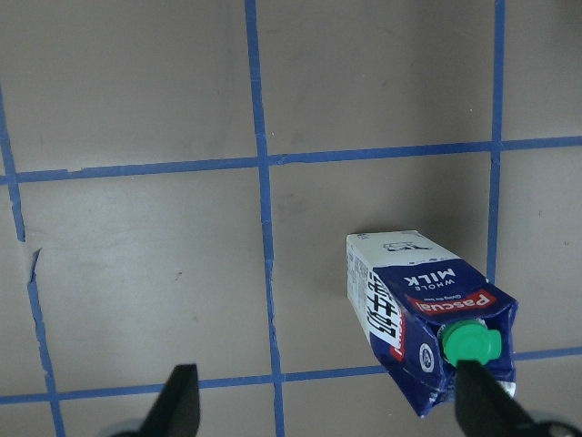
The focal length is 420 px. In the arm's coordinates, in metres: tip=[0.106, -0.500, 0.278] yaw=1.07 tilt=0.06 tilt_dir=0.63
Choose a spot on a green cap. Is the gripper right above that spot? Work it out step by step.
Green cap: at (467, 340)
Going straight down, the gripper lands at: (291, 238)
Gap right in the image ≈ 0.098 m
Gap up in the image ≈ -0.032 m
Image right, in the arm's axes = (cos(yaw), sin(yaw)) = (cos(1.07), sin(1.07)) = (0.480, 0.877)
Image up, in the arm's axes = (-sin(yaw), cos(yaw)) = (-0.877, 0.480)
Move = gap right × image right + gap up × image up = 0.098 × (0.480, 0.877) + (-0.032) × (-0.877, 0.480) = (0.075, 0.071) m
Goal = tip + move = (0.106, -0.500) + (0.075, 0.071) = (0.181, -0.429) m
Distance to move = √(0.075² + 0.071²) = 0.103 m
Lined up (within 0.02 m)? 0.103 ≥ 0.02, so no
